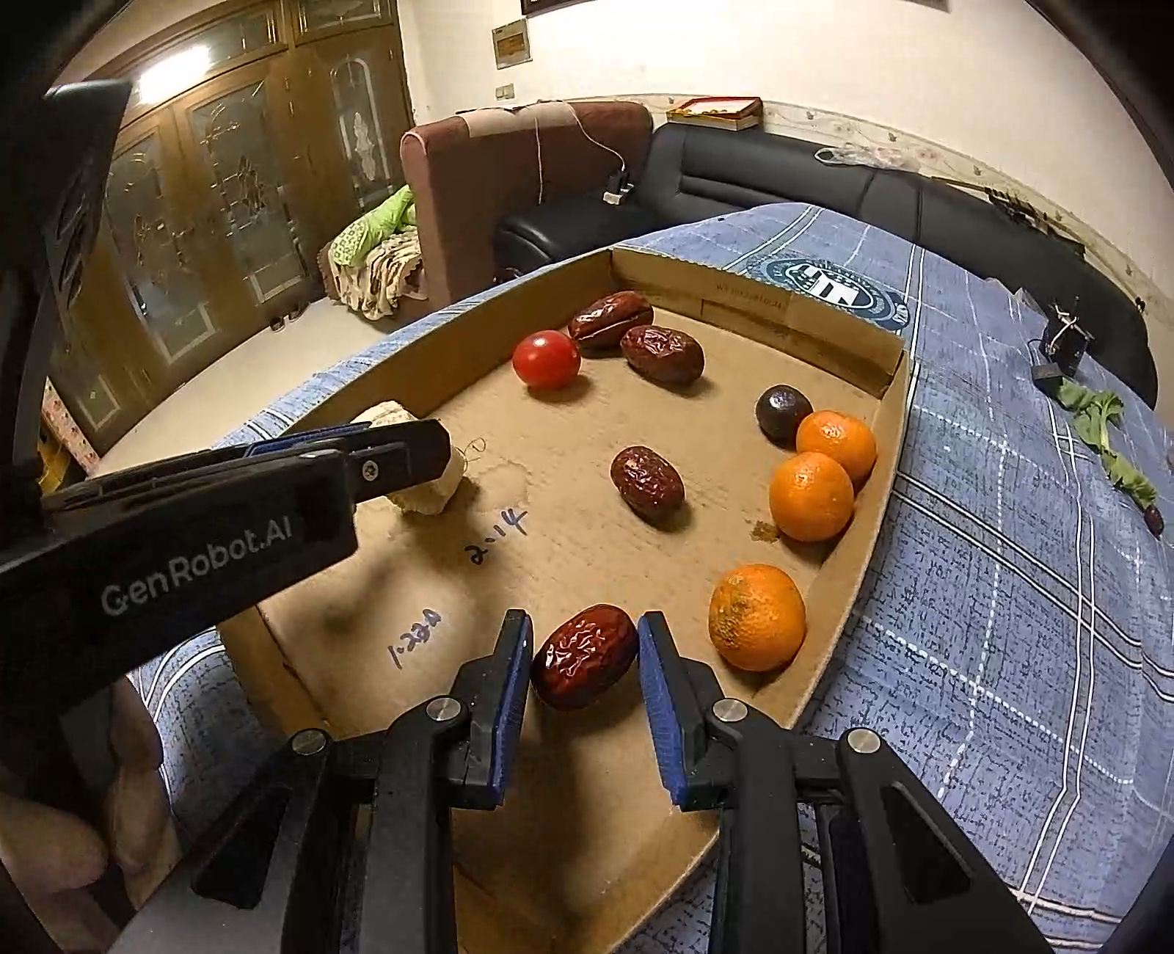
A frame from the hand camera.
Question: is the wrinkled red date thinner than 0.4 inches across
Answer: No.

Question: I need the width of the tomato. Report lengths in inches. Tell me briefly.
Answer: Maybe 1.2 inches.

Question: Between the dark round fruit and the wrinkled red date, which is nearer the lens? Answer in a sentence.
Answer: The wrinkled red date is closer.

Question: What depth would a depth sensor at the camera report for the orange? Report lengths in inches. Tell me briefly.
Answer: Somewhere near 4.4 inches.

